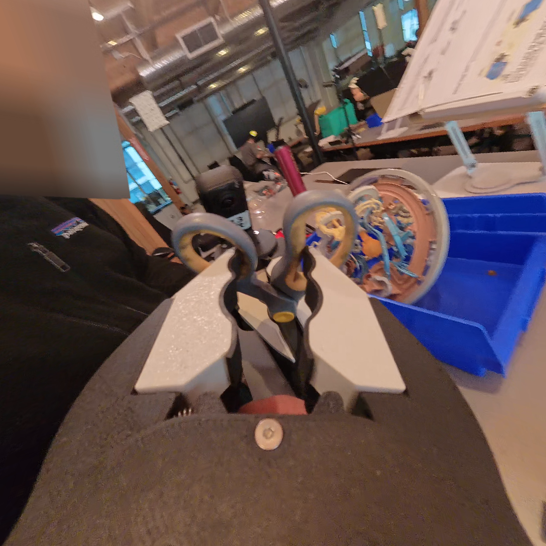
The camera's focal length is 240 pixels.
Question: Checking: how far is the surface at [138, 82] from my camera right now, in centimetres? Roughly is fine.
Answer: ~449 centimetres

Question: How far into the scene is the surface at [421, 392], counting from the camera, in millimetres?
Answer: ~61 millimetres

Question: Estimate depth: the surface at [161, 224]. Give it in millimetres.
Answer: ~2708 millimetres

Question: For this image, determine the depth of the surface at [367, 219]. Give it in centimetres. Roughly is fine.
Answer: ~33 centimetres

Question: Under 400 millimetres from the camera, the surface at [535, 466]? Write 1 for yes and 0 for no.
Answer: 1

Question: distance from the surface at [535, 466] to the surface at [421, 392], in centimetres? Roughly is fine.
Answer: ~25 centimetres

